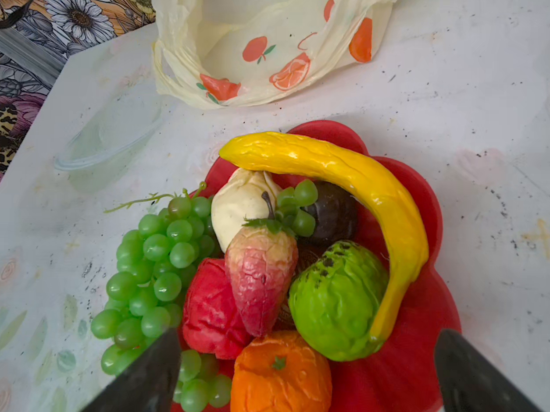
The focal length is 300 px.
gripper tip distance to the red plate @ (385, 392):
126 mm
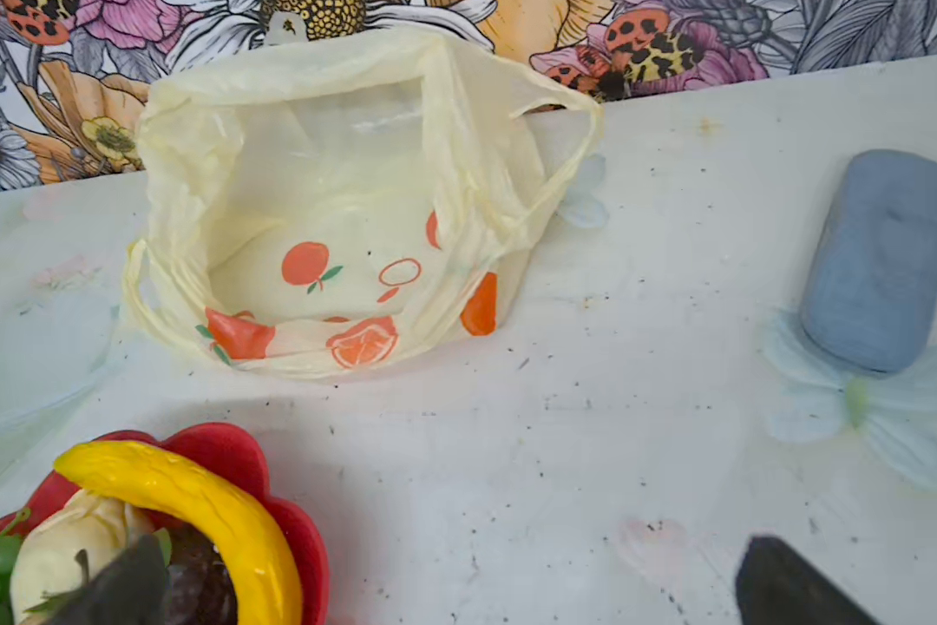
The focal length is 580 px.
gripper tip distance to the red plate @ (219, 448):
295 mm
